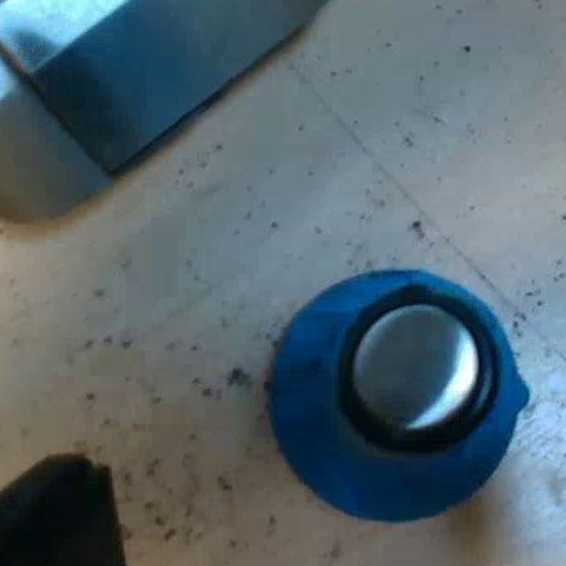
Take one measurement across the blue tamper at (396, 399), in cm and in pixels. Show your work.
Real size ≈ 5.1 cm
Edges: (339, 284), (450, 506)
Apparent size = √((450 − 339)² + (506 − 284)²) = 248 px
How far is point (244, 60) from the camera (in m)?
0.207
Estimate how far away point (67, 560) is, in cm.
10.3
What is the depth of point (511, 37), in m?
0.231
